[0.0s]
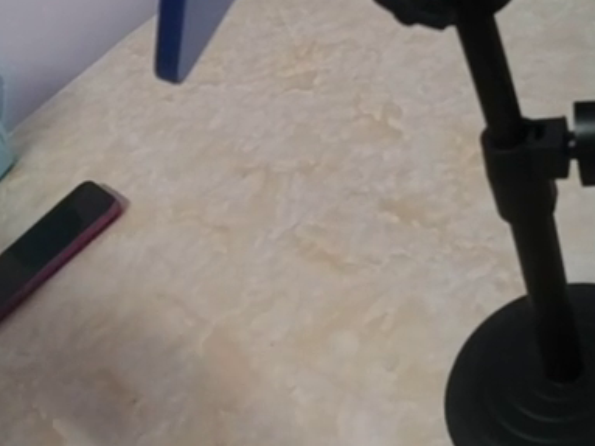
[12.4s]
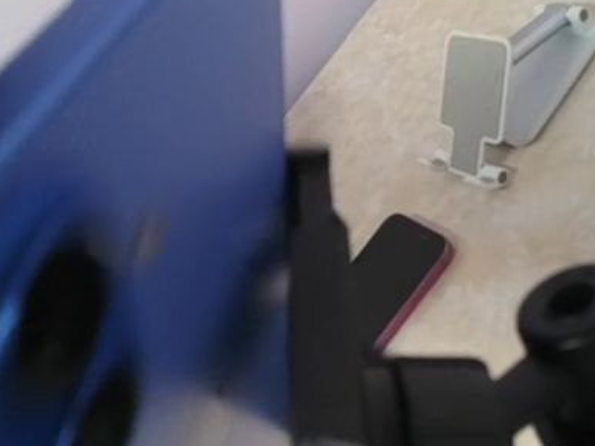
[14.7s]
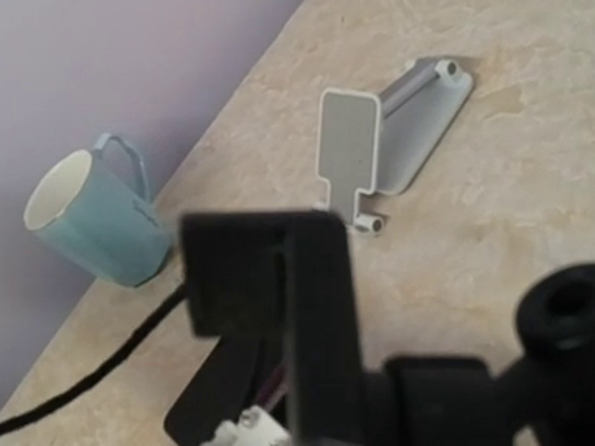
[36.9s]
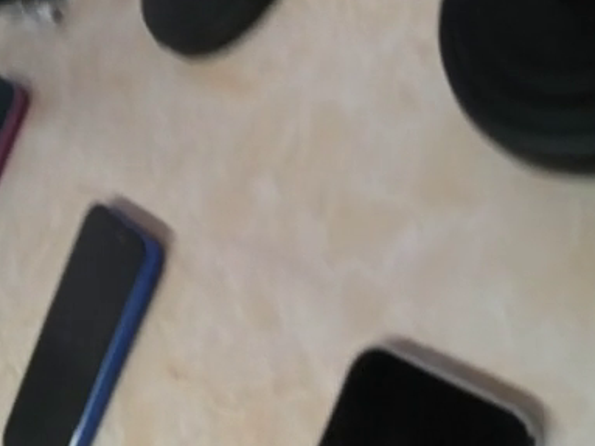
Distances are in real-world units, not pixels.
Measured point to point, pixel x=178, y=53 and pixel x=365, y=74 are 0.121m apart.
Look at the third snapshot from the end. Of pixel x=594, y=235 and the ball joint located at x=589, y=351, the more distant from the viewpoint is pixel x=594, y=235.
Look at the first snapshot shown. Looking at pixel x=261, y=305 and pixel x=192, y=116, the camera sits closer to pixel x=261, y=305.
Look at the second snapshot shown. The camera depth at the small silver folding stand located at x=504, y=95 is 0.492m.
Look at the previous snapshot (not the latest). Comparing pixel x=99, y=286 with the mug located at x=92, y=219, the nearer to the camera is the mug located at x=92, y=219.
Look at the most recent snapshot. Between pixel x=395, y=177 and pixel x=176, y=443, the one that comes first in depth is pixel x=395, y=177.
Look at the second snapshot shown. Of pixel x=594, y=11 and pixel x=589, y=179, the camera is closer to pixel x=589, y=179.
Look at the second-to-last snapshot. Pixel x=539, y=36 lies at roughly 0.556m from the camera.
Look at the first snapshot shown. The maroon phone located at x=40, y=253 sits 0.598m from the camera.
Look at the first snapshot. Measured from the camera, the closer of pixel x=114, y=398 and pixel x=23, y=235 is pixel x=114, y=398.
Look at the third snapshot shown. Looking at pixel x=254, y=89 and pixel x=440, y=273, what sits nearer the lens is pixel x=440, y=273.
